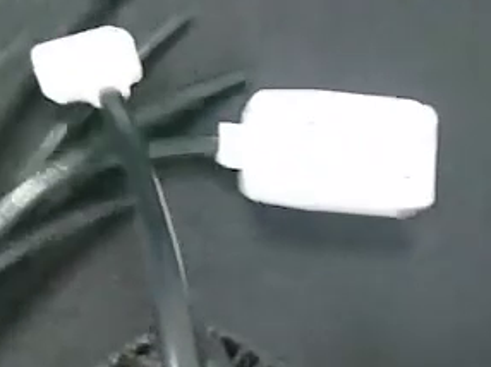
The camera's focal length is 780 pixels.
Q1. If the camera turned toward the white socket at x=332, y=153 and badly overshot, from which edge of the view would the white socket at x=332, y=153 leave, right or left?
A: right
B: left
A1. B

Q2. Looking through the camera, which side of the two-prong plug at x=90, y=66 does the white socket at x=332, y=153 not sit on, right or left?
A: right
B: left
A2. B

